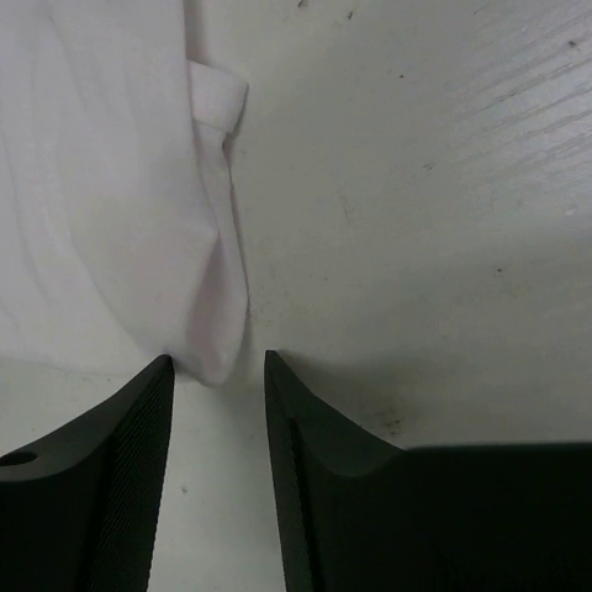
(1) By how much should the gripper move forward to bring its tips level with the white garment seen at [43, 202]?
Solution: Looks like 9.2 cm.
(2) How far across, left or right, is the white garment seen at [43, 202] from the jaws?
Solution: About 8.0 cm left.
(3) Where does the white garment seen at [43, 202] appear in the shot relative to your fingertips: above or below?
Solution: The white garment seen at [43, 202] appears above the fingertips in the shot.
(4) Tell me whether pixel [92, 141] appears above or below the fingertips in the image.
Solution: Pixel [92, 141] appears above the fingertips in the image.
